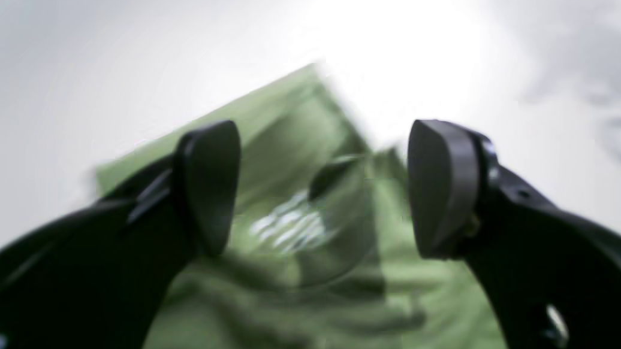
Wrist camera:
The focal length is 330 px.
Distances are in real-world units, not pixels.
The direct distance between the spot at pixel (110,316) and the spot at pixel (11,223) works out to one hundred seventy-nine millimetres.
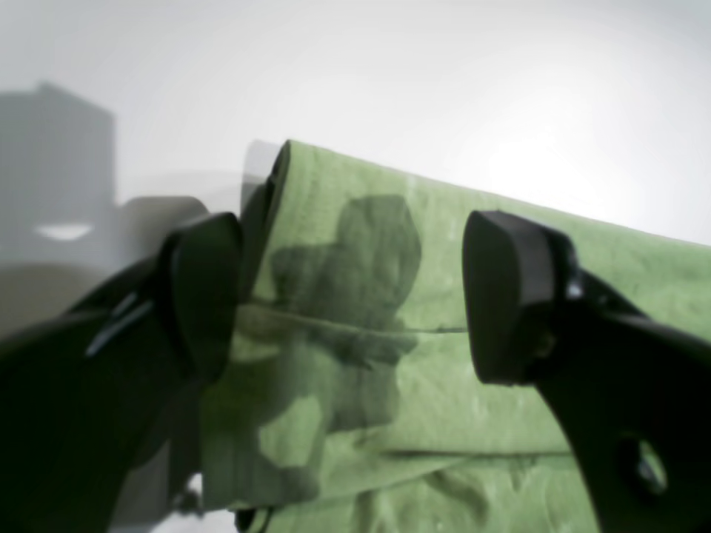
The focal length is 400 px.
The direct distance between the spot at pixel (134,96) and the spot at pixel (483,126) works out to one hundred forty-eight millimetres.
